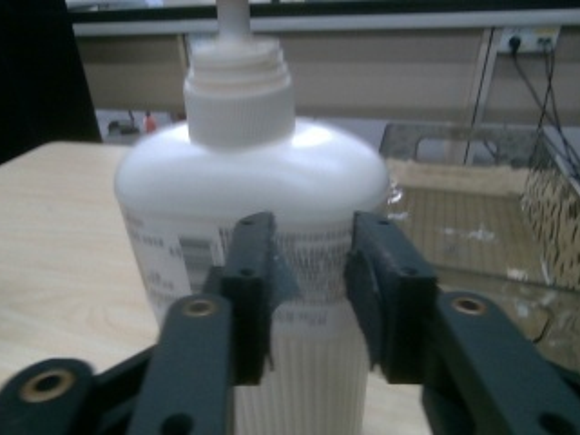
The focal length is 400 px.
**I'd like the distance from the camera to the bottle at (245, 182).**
11.8 centimeters

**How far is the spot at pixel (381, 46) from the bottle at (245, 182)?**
153.3 centimeters

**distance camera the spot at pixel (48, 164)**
59.0 centimeters

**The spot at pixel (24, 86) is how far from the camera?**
131.6 centimeters

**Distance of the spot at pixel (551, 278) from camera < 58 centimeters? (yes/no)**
yes

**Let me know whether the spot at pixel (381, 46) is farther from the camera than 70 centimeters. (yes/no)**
yes

